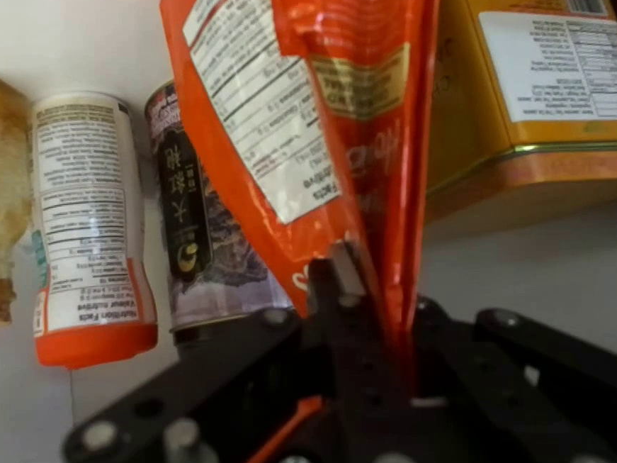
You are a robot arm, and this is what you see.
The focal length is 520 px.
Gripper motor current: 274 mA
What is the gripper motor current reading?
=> The gripper motor current is 274 mA.
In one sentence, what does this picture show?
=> A black gripper is at a shiny packet above a pale surface, with a capped container, a printed can, a box-shaped tin and part of a brownish item around it.
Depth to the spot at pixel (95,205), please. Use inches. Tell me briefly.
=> Looks like 10.1 inches.
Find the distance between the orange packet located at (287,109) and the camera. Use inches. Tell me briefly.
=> Estimated at 6.0 inches.
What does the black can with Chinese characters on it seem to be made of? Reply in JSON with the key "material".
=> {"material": "metal"}
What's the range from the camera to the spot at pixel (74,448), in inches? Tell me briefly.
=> About 3.1 inches.
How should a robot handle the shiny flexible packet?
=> Grip it gently but securely so that the thin wrapper doesn't tear or slip.
